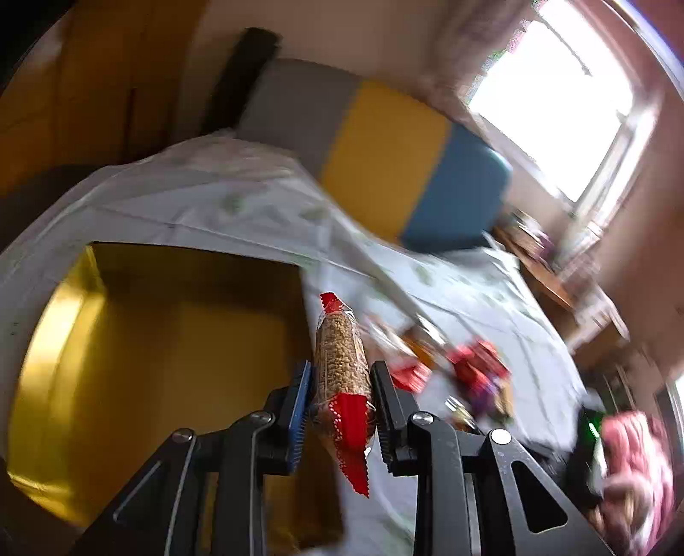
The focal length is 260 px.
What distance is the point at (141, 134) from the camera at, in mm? 739
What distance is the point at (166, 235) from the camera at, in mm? 317
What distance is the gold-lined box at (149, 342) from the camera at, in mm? 216
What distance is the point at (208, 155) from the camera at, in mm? 551
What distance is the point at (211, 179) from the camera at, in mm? 456
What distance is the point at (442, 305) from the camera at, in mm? 466
